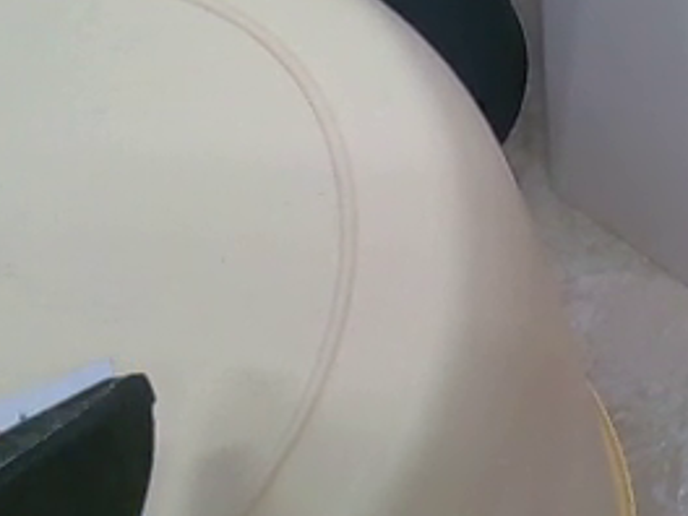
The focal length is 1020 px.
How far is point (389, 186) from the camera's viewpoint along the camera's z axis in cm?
18.0

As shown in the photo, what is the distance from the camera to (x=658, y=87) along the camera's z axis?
0.333m

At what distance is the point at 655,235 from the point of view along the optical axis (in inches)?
16.05

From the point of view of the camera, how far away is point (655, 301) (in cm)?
41.7

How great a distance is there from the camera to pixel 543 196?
45.5 cm

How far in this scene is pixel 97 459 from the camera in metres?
0.134

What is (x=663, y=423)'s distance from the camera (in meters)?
0.393
